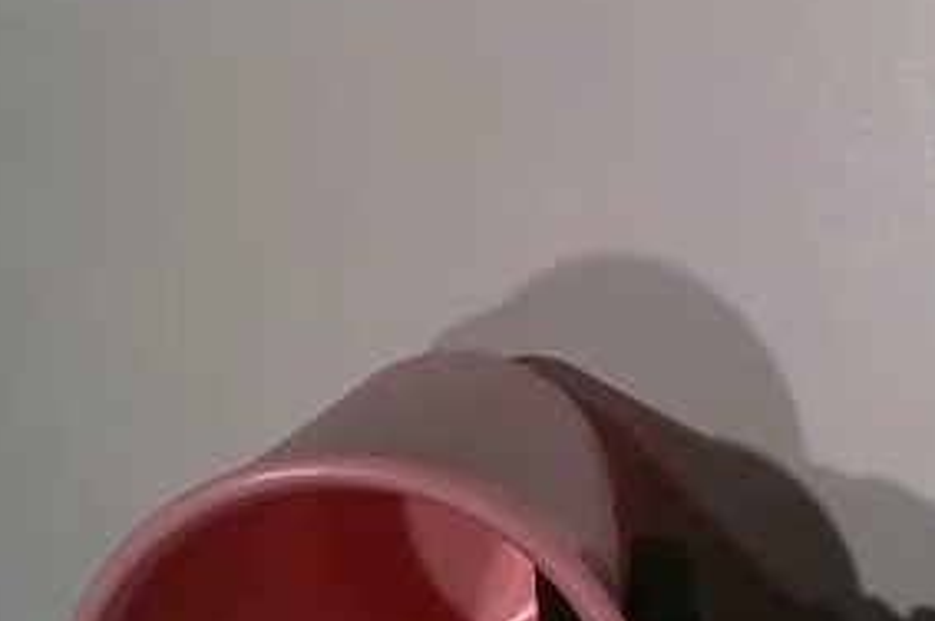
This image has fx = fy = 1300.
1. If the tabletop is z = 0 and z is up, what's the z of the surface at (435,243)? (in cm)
Its height is 0.0 cm.
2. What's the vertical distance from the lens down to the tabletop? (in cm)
The camera is at 20.0 cm.
